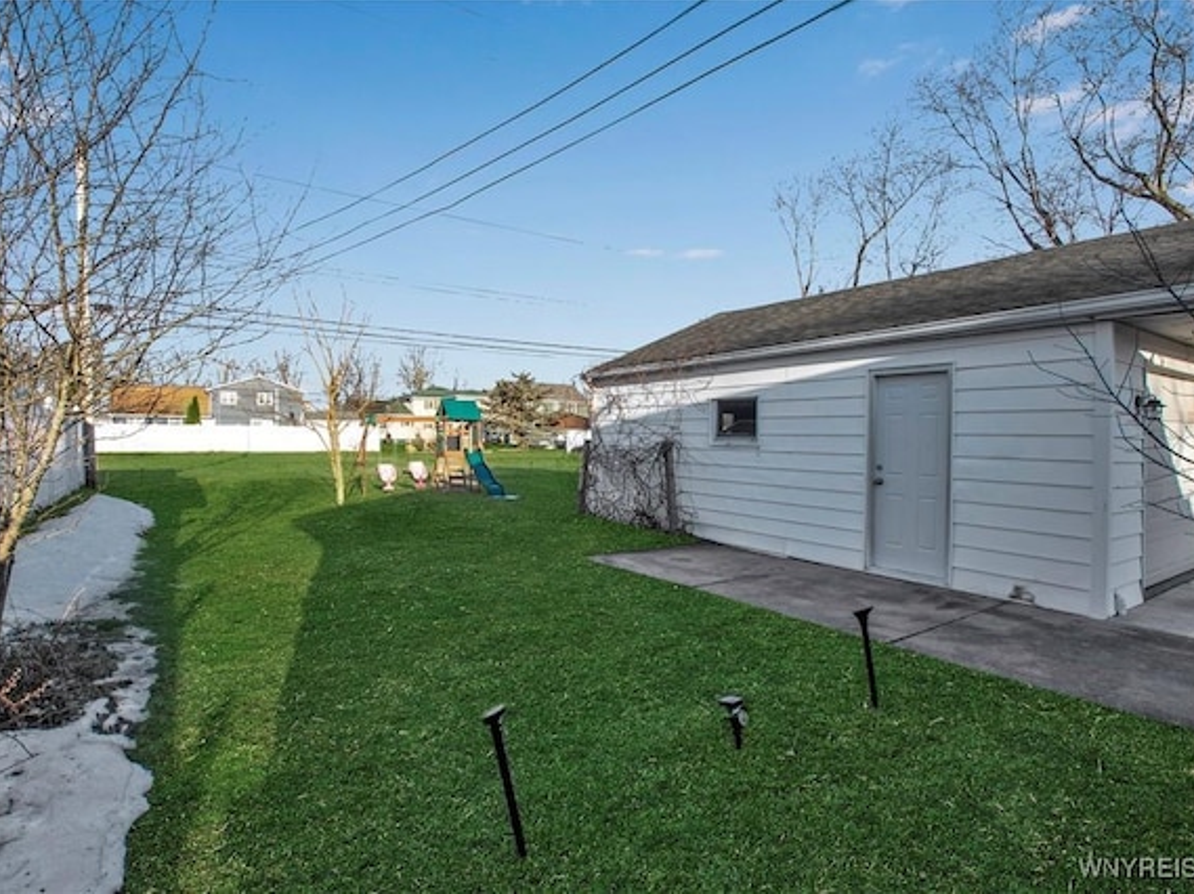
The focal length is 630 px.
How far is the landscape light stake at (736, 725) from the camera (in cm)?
283.1
